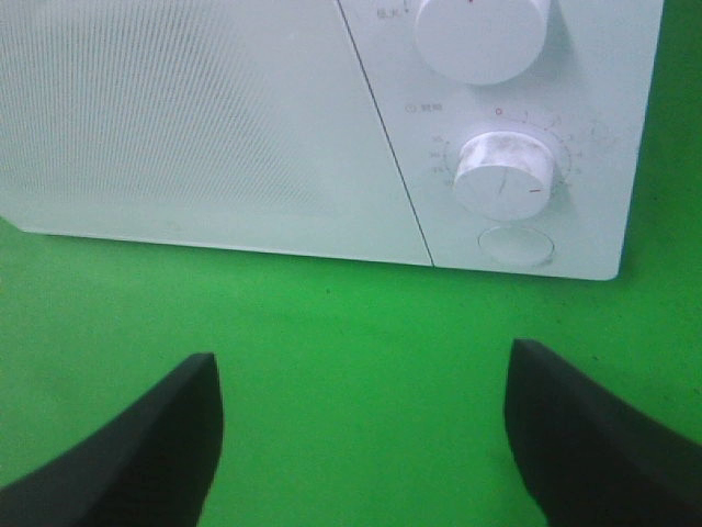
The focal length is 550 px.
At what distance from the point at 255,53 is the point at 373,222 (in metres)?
0.111

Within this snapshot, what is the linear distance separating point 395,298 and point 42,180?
0.233m

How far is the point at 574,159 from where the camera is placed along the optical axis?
209 millimetres

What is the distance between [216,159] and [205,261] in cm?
11.0

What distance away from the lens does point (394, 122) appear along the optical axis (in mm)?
222

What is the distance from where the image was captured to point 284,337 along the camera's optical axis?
327mm

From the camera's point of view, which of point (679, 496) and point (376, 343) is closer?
point (679, 496)

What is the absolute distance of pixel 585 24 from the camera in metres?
0.162

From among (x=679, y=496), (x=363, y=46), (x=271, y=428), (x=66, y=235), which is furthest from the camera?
(x=66, y=235)

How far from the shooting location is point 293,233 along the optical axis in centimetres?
32.4

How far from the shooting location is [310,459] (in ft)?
0.937

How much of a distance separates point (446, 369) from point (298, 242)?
0.113 meters

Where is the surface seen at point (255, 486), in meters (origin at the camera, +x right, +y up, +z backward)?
(-0.050, -0.125, -0.285)

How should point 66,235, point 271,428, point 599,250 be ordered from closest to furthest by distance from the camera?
point 599,250
point 271,428
point 66,235

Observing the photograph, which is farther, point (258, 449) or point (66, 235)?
point (66, 235)

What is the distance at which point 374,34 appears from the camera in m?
0.189

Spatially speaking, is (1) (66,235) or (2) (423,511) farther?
(1) (66,235)

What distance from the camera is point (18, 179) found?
0.354 meters

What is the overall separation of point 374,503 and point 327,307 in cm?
11.0

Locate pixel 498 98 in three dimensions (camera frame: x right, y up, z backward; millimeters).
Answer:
(52, 51, -195)

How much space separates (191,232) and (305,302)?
0.291ft

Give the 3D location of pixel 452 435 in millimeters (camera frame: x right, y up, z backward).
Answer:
(50, -96, -276)

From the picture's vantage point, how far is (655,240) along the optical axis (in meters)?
0.302
